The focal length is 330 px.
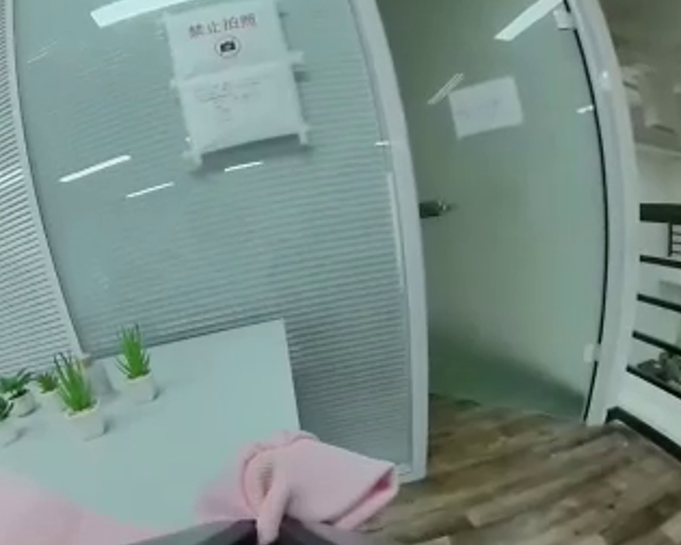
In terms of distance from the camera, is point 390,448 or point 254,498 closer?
point 254,498

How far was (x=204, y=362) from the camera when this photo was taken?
0.620 metres

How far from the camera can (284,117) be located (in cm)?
93.1

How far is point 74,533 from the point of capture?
0.171m

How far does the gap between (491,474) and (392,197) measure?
42.96 inches

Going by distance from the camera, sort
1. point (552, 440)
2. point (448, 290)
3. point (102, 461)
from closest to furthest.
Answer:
point (102, 461), point (552, 440), point (448, 290)

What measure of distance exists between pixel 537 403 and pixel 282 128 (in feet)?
5.244

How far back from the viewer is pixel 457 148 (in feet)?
5.055

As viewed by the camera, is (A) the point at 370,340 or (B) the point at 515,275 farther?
(B) the point at 515,275

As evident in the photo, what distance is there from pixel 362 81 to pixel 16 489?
3.970 feet

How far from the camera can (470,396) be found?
1683 millimetres

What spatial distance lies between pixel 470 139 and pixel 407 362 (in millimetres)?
1048

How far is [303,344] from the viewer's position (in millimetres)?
1009

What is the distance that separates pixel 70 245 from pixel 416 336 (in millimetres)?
1148

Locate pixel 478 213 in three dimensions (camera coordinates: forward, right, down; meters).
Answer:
(1.509, 0.620, -0.280)

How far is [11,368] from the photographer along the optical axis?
0.776 metres

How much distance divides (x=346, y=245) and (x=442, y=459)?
0.982m

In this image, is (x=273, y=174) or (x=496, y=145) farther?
(x=496, y=145)

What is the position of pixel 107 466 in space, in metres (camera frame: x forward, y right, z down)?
(0.279, -0.277, 0.221)

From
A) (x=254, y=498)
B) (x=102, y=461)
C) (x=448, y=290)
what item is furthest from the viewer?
(x=448, y=290)

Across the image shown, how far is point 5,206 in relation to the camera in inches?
29.69

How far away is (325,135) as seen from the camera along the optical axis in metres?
0.973

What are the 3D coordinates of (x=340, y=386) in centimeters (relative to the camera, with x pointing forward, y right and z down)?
(105.0, 0.8, 37.3)
